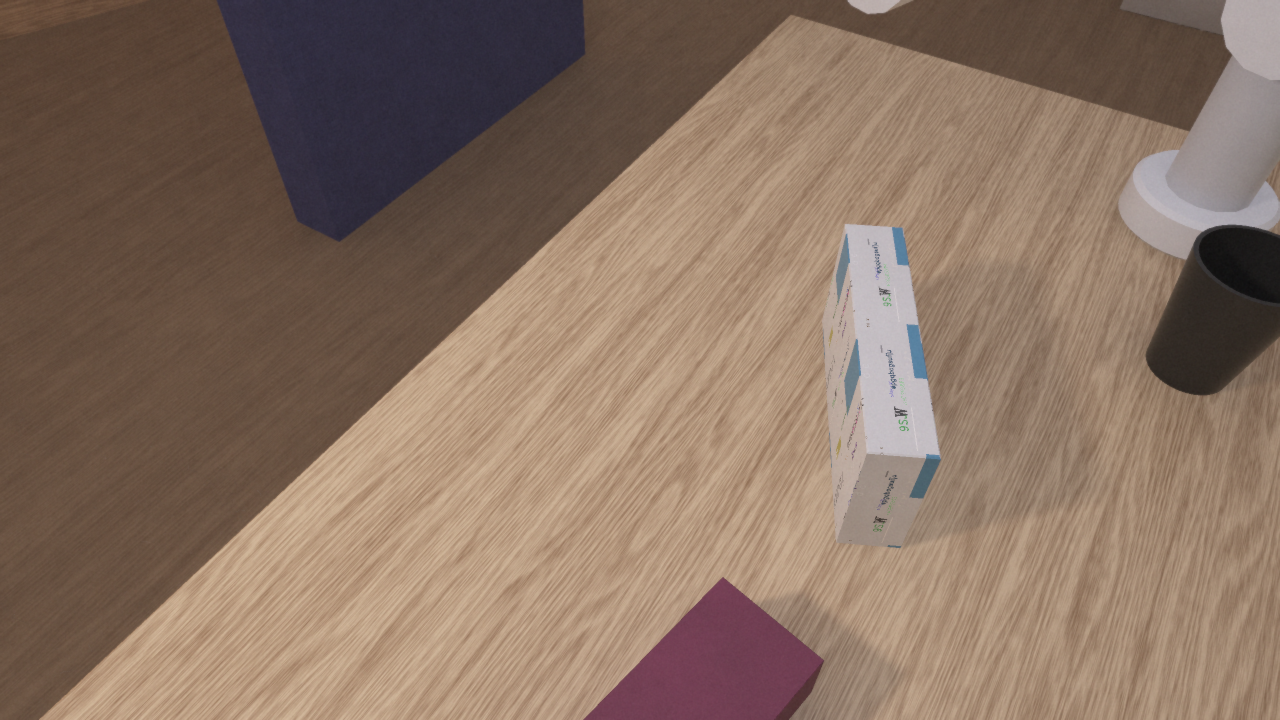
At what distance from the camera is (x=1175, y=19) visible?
7.779 ft

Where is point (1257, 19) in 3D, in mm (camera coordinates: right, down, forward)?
(386, -213, 546)

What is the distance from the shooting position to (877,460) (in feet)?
1.421

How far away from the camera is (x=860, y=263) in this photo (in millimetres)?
520

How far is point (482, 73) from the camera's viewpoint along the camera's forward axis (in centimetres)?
192.2

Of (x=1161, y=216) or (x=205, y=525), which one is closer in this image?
(x=1161, y=216)

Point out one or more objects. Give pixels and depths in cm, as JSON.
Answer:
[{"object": "box", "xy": [876, 390], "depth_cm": 45.5}]

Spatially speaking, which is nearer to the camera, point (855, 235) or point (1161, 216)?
point (855, 235)

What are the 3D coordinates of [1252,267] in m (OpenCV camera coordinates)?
(0.386, -0.058, 0.551)

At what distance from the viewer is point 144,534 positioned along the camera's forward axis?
1.316 metres

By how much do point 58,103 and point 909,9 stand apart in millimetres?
2189

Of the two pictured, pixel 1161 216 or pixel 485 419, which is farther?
pixel 1161 216

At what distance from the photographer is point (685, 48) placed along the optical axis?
227.4cm

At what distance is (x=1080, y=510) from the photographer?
511mm

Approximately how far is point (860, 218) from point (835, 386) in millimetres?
204

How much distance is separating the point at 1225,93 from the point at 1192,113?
1804mm

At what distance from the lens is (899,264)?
0.520m

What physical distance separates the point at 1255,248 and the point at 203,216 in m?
1.818
